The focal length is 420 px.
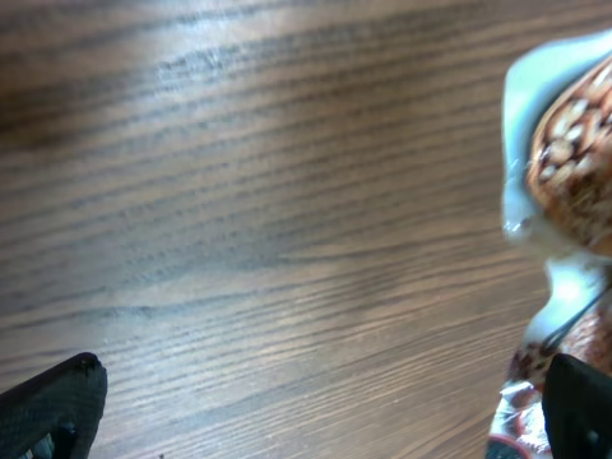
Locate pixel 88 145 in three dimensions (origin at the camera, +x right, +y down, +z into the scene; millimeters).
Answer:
(-68, -26, 130)

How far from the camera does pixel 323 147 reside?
6.34 inches

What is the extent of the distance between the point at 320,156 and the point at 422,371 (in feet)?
0.499

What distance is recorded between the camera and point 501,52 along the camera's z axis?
6.92 inches

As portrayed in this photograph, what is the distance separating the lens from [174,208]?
0.149 meters

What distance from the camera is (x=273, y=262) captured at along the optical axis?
6.81 inches

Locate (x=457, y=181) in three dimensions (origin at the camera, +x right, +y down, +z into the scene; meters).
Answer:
(0.072, -0.023, 0.195)

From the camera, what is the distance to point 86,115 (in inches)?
5.00

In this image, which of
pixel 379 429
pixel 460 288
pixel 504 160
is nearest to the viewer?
pixel 504 160

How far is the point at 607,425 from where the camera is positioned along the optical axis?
0.073 meters

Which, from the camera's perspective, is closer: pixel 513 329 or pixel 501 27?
pixel 501 27

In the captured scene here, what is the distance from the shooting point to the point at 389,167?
0.177 meters

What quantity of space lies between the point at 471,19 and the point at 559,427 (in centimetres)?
15.0

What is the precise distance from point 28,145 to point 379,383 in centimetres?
19.7

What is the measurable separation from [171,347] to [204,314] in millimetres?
19

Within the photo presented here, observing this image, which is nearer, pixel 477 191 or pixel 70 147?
pixel 70 147

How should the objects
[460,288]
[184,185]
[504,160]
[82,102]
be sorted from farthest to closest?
[460,288], [504,160], [184,185], [82,102]

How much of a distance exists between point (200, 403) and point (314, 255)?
0.085 meters

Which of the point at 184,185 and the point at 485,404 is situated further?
the point at 485,404

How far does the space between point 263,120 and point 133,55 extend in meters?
0.045

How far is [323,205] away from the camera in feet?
0.563

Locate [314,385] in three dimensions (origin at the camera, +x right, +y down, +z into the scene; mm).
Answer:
(4, 80, 211)

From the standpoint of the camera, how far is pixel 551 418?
90mm
